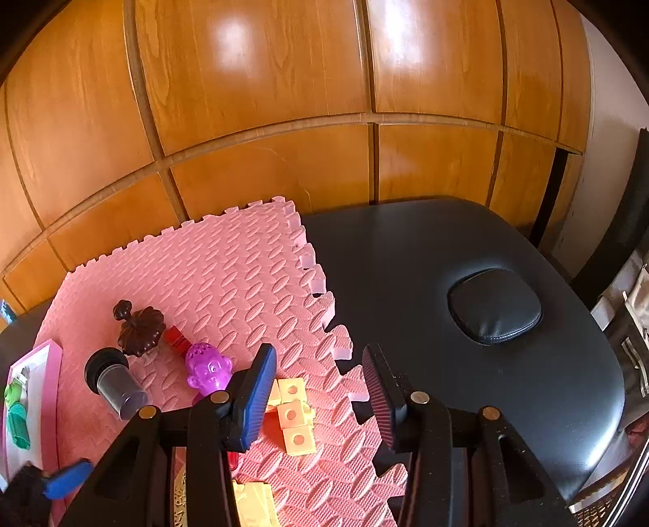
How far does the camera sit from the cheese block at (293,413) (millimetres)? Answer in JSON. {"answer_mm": 164}
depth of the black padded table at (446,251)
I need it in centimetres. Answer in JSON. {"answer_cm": 35.0}
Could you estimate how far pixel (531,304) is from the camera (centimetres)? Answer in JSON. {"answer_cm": 25.5}
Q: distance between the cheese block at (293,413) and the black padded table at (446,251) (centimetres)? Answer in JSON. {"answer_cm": 31.9}
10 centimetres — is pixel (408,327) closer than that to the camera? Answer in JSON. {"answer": false}
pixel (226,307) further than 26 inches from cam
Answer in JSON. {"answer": false}
